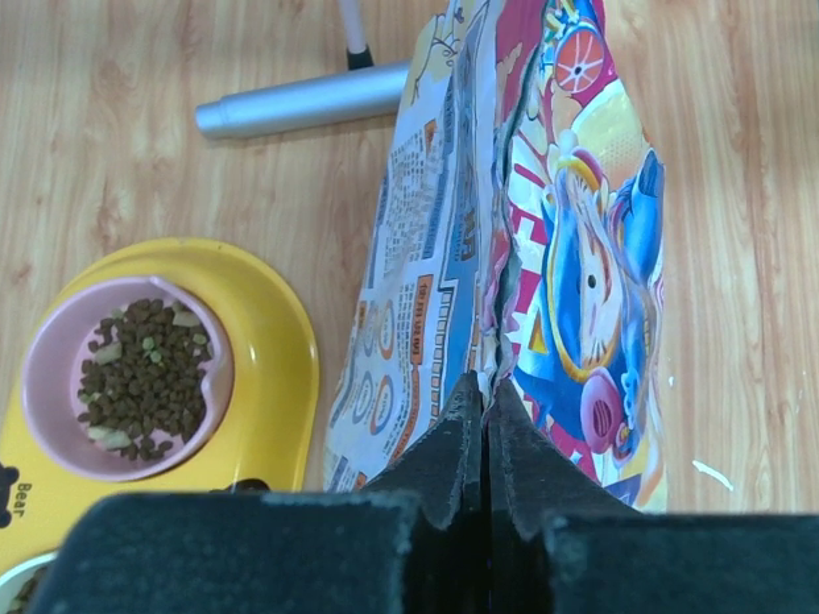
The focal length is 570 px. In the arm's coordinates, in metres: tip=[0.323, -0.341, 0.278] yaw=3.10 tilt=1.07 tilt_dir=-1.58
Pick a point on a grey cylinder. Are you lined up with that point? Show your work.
Grey cylinder: pixel (355, 95)
Where the gripper would land if lowered vertically: (504, 412)
Offset right in the picture ≈ -0.109 m
Offset up in the picture ≈ 0.225 m
Picture right, in the arm's axes = (cos(yaw), sin(yaw)) = (cos(3.10), sin(3.10)) = (-0.999, 0.042)
Picture up, in the arm's axes = (-sin(yaw), cos(yaw)) = (-0.042, -0.999)
Move = offset right * picture right + offset up * picture up = -0.109 * (-0.999, 0.042) + 0.225 * (-0.042, -0.999) = (0.099, -0.229) m
Goal = tip + move = (0.323, -0.341) + (0.099, -0.229) = (0.422, -0.570) m
Length of the move = sqrt(0.099^2 + (-0.229)^2) = 0.249 m
Lined up (within 0.02 m)? 0.249 >= 0.02, so no
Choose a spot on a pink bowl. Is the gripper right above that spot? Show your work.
Pink bowl: pixel (52, 407)
Where the gripper would land if lowered vertically: (504, 412)
Offset right in the picture ≈ -0.290 m
Offset up in the picture ≈ -0.002 m
Picture right, in the arm's axes = (cos(yaw), sin(yaw)) = (cos(3.10), sin(3.10)) = (-0.999, 0.042)
Picture up, in the arm's axes = (-sin(yaw), cos(yaw)) = (-0.042, -0.999)
Move = offset right * picture right + offset up * picture up = -0.290 * (-0.999, 0.042) + (-0.002) * (-0.042, -0.999) = (0.290, -0.010) m
Goal = tip + move = (0.323, -0.341) + (0.290, -0.010) = (0.613, -0.351) m
Length of the move = sqrt(0.290^2 + (-0.010)^2) = 0.290 m
Lined up (within 0.02 m)? 0.290 >= 0.02, so no
